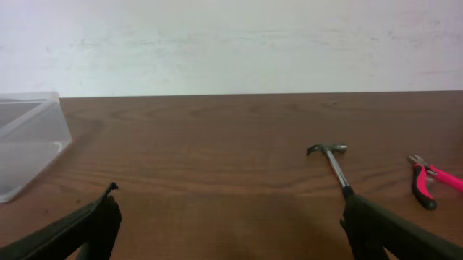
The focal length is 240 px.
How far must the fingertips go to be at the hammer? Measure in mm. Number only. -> 337
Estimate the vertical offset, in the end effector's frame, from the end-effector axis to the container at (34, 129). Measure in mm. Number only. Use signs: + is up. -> -79
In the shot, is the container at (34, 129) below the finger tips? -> no
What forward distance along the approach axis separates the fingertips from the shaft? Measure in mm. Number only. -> 236
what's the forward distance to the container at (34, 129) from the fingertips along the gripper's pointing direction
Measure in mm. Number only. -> 253
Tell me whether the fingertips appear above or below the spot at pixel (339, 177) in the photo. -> below
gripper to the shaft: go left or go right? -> right
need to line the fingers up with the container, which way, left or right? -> left
